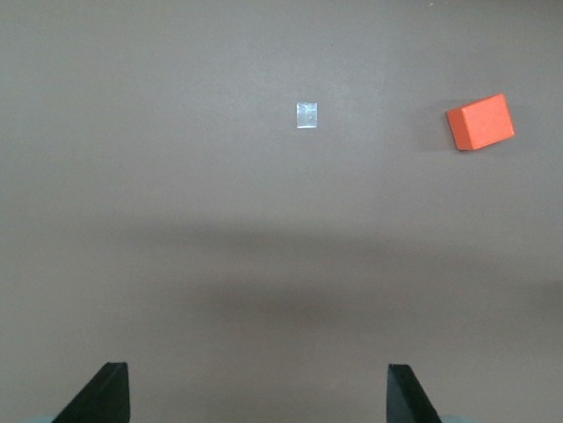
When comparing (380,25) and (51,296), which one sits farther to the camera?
(51,296)

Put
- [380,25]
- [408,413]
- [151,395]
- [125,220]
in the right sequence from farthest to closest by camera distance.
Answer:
1. [151,395]
2. [125,220]
3. [380,25]
4. [408,413]

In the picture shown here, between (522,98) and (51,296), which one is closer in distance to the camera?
(522,98)

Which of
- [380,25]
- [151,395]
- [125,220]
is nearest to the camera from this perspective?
[380,25]

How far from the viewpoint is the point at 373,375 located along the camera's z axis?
57.6 centimetres

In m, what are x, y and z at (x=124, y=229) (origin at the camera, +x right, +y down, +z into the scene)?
(-0.197, 0.023, 0.551)

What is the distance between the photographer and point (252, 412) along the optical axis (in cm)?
58.7

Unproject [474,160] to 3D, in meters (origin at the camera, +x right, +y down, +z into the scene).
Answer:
(0.236, -0.063, 0.534)

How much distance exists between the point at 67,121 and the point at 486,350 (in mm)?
604

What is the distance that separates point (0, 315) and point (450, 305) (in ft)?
1.907

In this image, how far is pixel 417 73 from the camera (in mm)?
519

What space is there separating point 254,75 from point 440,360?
0.433 m

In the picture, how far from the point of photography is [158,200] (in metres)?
0.545

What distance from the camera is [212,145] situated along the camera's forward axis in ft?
1.752

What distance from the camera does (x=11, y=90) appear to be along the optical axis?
1.727 feet

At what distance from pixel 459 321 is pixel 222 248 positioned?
318mm

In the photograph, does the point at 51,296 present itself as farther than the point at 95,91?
Yes

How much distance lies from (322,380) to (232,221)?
24.1 centimetres

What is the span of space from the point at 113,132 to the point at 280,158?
0.204 m

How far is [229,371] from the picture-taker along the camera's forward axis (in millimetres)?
578

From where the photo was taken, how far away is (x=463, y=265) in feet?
1.814

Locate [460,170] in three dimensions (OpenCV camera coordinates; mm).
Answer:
(220, -50, 536)

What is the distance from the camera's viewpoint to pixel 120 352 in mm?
575
